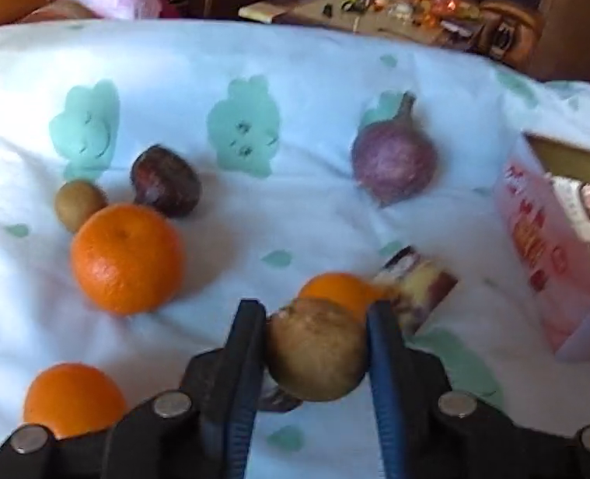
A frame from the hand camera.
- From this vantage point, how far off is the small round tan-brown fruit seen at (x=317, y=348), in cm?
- 11.1 cm
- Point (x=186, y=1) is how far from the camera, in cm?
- 191.9 cm
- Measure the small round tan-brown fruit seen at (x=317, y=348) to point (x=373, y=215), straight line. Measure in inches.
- 6.6 in
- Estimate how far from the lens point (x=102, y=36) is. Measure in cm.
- 26.2 cm
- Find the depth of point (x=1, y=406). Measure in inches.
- 5.6 in
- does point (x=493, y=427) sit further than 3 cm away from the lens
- yes
